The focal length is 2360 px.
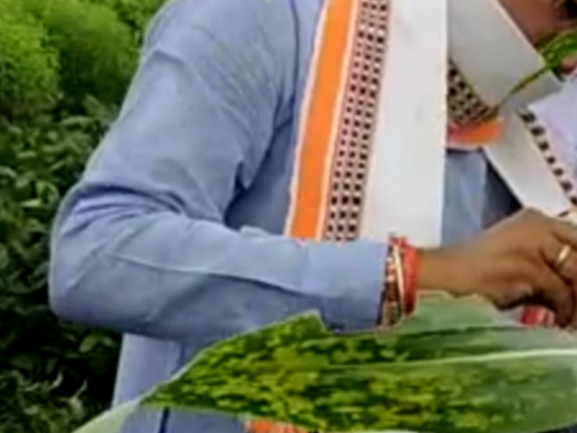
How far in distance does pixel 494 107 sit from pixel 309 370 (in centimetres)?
91

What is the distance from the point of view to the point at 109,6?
10000mm

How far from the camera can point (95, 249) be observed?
1.56 meters

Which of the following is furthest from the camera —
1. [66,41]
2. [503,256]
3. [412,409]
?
[66,41]

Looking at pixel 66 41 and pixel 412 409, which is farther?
pixel 66 41

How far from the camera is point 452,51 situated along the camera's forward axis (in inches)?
66.6

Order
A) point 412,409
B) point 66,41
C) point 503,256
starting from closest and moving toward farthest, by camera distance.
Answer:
point 412,409, point 503,256, point 66,41

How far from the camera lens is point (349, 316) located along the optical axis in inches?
58.8

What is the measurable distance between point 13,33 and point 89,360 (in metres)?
4.23

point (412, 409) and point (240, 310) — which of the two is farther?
point (240, 310)

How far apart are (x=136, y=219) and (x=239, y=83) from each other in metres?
0.12

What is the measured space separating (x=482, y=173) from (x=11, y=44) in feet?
21.5

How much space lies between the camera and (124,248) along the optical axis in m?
1.54

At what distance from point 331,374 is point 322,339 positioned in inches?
0.5

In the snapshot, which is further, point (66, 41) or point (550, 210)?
point (66, 41)

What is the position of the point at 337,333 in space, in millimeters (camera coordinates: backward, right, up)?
(-808, 17, -40)

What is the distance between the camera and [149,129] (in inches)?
62.0

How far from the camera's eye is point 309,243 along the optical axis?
1.53 metres

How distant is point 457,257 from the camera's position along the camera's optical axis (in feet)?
4.90

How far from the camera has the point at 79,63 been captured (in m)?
8.90

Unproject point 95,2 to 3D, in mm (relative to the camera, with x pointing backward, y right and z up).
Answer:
(-10008, -821, 906)

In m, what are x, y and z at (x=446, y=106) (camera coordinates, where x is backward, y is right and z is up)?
(-1.67, 0.11, 0.08)
